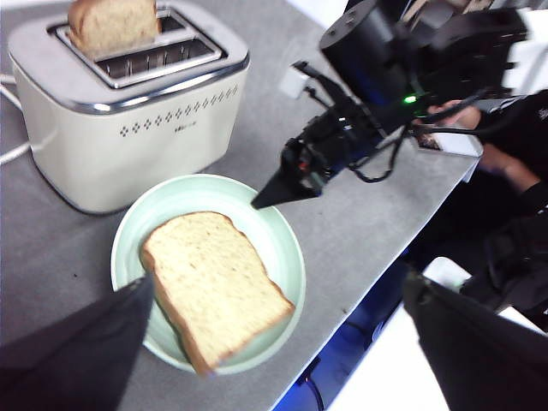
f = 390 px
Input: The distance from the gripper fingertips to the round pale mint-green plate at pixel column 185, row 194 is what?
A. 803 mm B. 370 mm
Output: B.
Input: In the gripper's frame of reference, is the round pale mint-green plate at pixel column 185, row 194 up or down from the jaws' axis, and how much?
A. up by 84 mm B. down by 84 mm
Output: B.
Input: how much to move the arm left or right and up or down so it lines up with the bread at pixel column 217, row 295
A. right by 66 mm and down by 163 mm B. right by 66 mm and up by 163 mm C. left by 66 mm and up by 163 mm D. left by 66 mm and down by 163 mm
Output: D.
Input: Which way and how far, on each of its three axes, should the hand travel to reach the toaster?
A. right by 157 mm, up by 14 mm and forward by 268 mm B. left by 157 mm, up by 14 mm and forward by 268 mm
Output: B.
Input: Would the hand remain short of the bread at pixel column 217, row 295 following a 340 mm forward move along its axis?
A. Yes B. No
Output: B.
